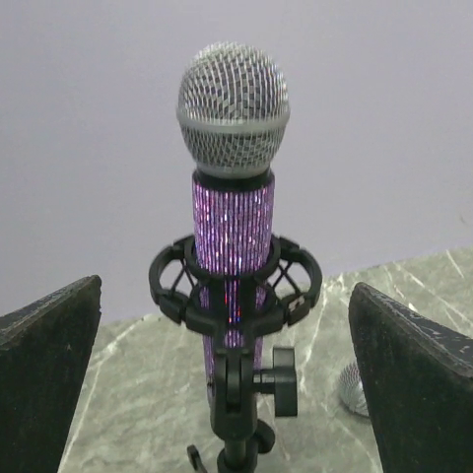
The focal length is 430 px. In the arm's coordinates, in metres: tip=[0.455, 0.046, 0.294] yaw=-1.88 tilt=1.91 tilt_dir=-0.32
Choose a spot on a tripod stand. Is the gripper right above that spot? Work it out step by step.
Tripod stand: pixel (231, 395)
Where the gripper would land: (228, 374)
Offset right in the picture ≈ 0.001 m
Offset up in the picture ≈ -0.006 m
Picture right, in the arm's axes = (cos(yaw), sin(yaw)) = (cos(-1.88), sin(-1.88)) = (-0.304, -0.953)
Picture up, in the arm's axes = (-sin(yaw), cos(yaw)) = (0.953, -0.304)
Move = offset right · picture right + offset up · picture up = 0.001 · (-0.304, -0.953) + (-0.006) · (0.953, -0.304) = (-0.006, 0.001) m
New position = tip + move = (0.455, 0.046) + (-0.006, 0.001) = (0.449, 0.047) m
Length of the move = √((-0.006)² + 0.001²) = 0.006 m
Lined up (within 0.02 m)? 0.006 < 0.02, so yes
